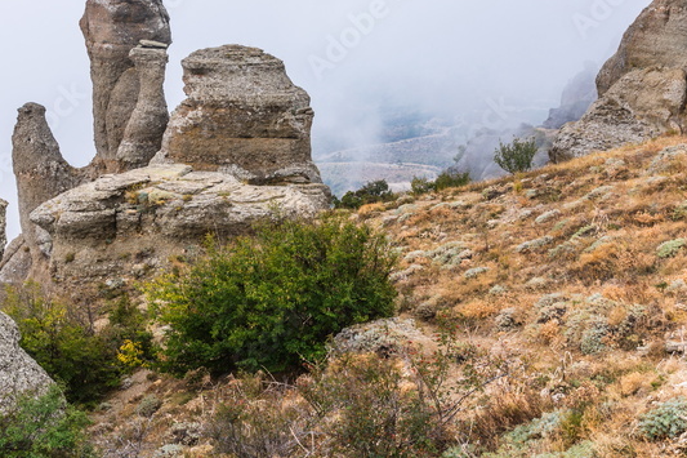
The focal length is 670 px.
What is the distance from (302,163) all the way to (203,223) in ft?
28.7

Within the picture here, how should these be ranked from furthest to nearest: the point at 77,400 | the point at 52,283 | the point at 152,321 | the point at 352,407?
the point at 52,283 → the point at 152,321 → the point at 77,400 → the point at 352,407

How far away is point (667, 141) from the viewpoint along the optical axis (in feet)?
75.6

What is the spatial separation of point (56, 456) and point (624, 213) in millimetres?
13134

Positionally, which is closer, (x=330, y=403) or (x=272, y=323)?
(x=330, y=403)

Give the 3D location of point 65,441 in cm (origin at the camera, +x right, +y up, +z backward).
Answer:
(-380, -289, -888)

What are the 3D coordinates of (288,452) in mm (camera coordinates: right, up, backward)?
(-668, -2598, -7833)

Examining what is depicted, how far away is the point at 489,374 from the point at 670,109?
24445 mm

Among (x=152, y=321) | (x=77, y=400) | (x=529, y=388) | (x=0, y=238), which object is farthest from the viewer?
(x=152, y=321)

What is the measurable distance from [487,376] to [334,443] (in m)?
3.16

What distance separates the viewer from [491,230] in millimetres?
18604

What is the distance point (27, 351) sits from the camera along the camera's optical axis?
1253cm

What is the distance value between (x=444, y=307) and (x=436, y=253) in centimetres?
400

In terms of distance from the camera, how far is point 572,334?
1041 centimetres

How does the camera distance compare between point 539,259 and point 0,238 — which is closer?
point 0,238

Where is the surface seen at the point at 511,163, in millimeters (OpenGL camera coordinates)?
(10547, 4220, -43364)

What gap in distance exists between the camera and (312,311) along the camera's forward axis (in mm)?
11992

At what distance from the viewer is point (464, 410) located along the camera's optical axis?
856cm

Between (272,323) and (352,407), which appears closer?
(352,407)

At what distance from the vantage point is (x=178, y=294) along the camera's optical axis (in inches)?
496

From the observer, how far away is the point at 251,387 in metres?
11.3

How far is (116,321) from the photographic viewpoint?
14549 millimetres

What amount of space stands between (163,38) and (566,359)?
3081 centimetres
